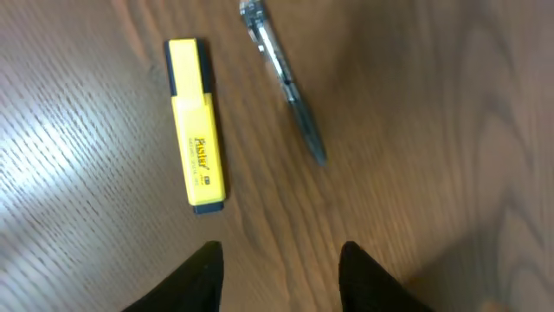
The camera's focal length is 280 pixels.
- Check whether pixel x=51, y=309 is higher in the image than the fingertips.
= no
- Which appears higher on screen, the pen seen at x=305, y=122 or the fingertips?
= the pen seen at x=305, y=122
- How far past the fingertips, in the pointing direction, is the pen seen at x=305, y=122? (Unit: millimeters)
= 132
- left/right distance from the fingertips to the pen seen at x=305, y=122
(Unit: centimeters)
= 2.0 right
